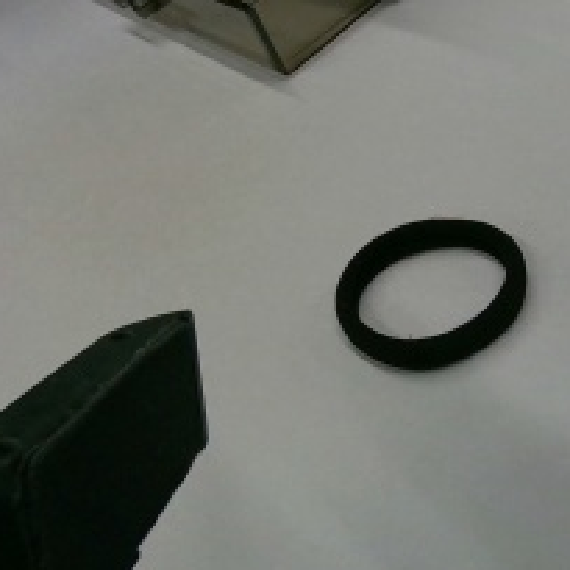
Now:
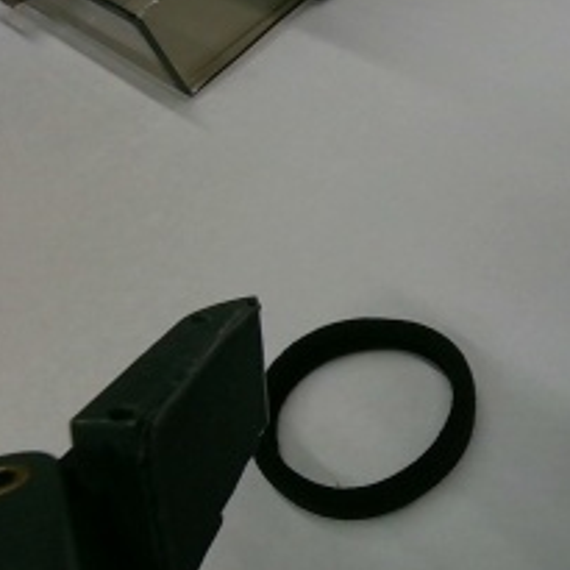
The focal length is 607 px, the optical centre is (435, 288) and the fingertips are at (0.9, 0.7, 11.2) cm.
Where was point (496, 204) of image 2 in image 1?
[548, 140]
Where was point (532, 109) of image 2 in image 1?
out of view
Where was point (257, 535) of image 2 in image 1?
[338, 385]
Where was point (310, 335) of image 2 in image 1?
[387, 233]
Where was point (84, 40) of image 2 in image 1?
[200, 42]
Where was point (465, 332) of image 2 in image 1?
[519, 233]
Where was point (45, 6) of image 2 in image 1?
[169, 19]
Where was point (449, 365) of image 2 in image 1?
[504, 255]
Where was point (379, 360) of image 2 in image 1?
[445, 256]
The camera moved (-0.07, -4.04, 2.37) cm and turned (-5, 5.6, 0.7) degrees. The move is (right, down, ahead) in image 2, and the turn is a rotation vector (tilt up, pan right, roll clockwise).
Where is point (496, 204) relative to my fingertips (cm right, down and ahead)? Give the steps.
Match in image 1: (548, 140)
Lens distortion: small
Corrected for the turn = (548, 140) rotated by (5, -5.6, -0.7) degrees = (487, 84)
Parallax in y = 84 - 204 = -120 px
Pixels from centre = 84 - 288 = -204 px
Depth = (focal length * move down - pixels from centre * move ahead) / parallax = (607 * (-4.04) - (-204) * 2.37) / (-120) = (-2452.28 - (-483.48)) / (-120) = -1968.8 / (-120) = 16.4 cm
Right of the camera = (x - centre x) * depth / focal length = (496 - 435) * 16.4 / 607 = 1.6 cm
Down from the camera = (y - centre y) * depth / focal length = (204 - 288) * 16.4 / 607 = -2.3 cm
Offset = (right, down, depth) - fingertips = (1.6, -2.3, 16.4) - (0.9, 0.7, 11.2) = (0.7, -3.0, 5.2) cm
If I closed now, would that point be between the fingertips? no
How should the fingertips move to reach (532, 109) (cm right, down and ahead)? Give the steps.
Match in image 1: out of view, so can't triangulate
Estimated depth ≈ 18.0 cm
Right of the camera = (x - centre x) * depth / focal length = (532 - 435) * 18.0 / 607 = 2.9 cm
Down from the camera = (y - centre y) * depth / focal length = (109 - 288) * 18.0 / 607 = -5.3 cm
Offset = (right, down, depth) - fingertips = (2.9, -5.3, 18.0) - (0.9, 0.7, 11.2) = (2.0, -6.0, 6.8) cm
If I closed now, would that point be between the fingertips? no
